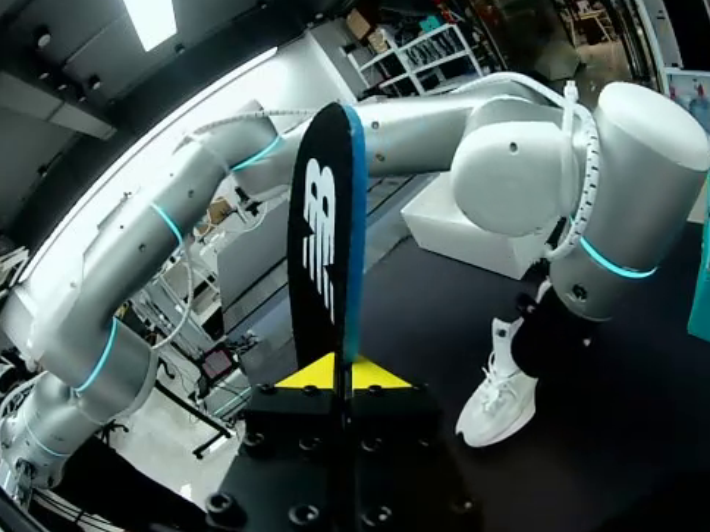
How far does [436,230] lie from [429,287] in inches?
5.89

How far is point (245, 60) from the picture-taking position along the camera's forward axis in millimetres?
3793

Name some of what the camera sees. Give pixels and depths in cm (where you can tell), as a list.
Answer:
- shoe (500, 396): 37.7 cm
- insole (323, 233)

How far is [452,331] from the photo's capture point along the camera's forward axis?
25.11 inches

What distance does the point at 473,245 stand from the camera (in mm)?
682

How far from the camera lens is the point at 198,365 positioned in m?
1.81

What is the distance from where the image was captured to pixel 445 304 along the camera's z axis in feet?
2.34

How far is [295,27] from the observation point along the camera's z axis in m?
3.91

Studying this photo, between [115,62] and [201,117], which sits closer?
[115,62]

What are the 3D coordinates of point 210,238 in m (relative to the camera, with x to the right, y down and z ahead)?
(-2.104, -0.381, 4.135)

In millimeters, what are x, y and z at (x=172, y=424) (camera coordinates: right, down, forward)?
(-1705, 1553, 2276)

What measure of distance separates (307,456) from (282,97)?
201.86 inches

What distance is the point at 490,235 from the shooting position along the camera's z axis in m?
0.60

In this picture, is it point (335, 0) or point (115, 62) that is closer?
point (115, 62)

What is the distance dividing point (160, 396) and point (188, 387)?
59.1cm

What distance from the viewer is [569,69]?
10.614ft

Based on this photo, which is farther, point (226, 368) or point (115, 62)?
point (115, 62)

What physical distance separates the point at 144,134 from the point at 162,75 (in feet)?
3.19
